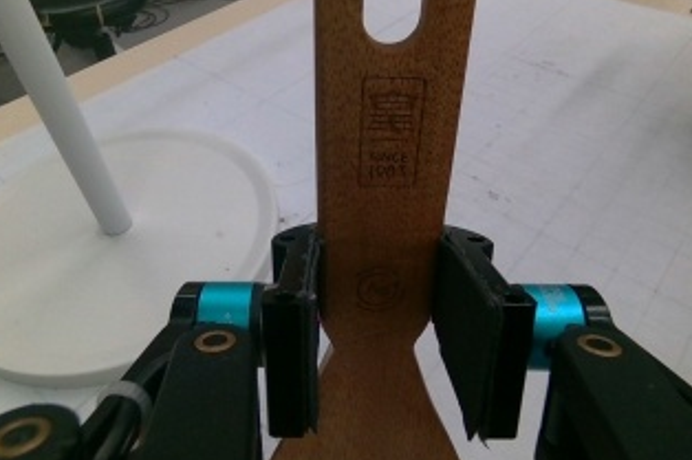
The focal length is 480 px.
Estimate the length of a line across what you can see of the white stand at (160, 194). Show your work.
Physical size: about 18.9 cm
Opposite edges: (12, 180), (273, 205)
Apparent size = sqrt((273 - 12)^2 + (205 - 180)^2) = 262 px
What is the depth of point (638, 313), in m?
0.27
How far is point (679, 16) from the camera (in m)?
0.51
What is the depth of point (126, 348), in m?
0.25
